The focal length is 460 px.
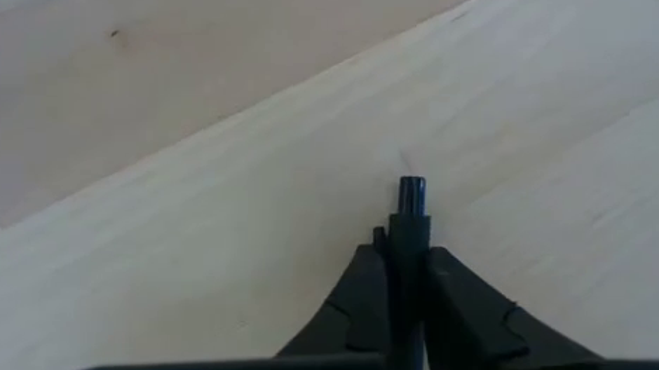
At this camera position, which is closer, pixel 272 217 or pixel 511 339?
pixel 511 339

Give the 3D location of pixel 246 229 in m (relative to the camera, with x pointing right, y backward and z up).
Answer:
(-0.019, -0.108, -0.010)

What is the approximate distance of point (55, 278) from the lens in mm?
107

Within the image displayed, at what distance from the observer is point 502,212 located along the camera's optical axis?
110 mm

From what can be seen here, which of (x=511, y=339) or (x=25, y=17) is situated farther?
(x=25, y=17)

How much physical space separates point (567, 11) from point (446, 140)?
0.048 meters

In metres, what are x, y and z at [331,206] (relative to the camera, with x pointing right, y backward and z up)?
(0.001, -0.109, -0.005)

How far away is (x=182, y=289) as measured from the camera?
0.107 meters

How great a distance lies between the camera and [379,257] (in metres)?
0.101

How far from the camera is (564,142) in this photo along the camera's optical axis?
0.112 meters

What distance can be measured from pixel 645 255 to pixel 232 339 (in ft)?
0.345

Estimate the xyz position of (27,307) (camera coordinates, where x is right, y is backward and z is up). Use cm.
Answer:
(-6.8, -10.6, -2.8)

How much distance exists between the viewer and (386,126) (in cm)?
11.1

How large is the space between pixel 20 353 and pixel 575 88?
147mm

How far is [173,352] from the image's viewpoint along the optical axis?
0.106 meters

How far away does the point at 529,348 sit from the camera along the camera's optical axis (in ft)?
0.191

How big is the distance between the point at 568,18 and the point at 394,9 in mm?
46

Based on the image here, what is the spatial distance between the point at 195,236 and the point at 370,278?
4.5cm

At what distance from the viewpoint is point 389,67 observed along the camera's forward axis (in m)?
0.112

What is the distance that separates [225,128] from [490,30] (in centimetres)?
7.1
